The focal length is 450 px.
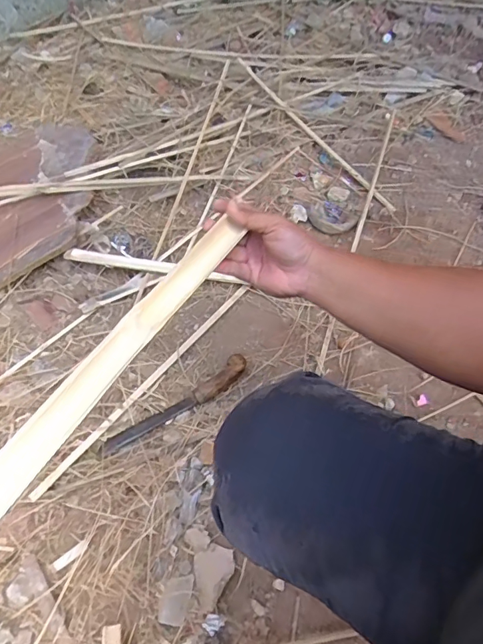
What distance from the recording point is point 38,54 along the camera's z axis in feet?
4.588

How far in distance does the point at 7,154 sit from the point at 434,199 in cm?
107.3

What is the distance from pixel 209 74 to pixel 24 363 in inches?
38.59

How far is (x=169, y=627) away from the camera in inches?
27.32

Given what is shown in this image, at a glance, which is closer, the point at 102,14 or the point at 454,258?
the point at 454,258

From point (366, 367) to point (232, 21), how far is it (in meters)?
1.262

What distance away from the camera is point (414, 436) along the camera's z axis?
38.6 cm

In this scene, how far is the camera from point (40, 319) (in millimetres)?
981

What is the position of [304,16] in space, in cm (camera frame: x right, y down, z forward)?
(20.0, -96.9, 141.8)

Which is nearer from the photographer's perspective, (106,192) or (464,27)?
(106,192)

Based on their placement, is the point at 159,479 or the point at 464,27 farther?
the point at 464,27

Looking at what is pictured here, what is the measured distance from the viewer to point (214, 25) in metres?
1.457

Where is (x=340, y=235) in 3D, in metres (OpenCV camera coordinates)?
(0.230, -0.202, 1.039)

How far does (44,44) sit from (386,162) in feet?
3.779

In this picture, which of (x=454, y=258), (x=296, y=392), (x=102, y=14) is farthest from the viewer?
(x=102, y=14)

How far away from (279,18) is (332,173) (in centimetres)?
67.0

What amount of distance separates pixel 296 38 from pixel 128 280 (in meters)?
0.966

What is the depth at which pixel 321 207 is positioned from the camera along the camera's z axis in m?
1.078

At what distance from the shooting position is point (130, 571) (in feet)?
2.396

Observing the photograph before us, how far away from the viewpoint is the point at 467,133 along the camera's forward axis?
1.177m

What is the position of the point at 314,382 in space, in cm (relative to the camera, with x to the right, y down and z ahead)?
(7.0, 5.8, 42.8)

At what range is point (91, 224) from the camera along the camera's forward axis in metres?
1.089

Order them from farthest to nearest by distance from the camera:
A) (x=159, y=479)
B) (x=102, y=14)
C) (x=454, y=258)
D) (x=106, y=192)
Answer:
(x=102, y=14)
(x=106, y=192)
(x=454, y=258)
(x=159, y=479)
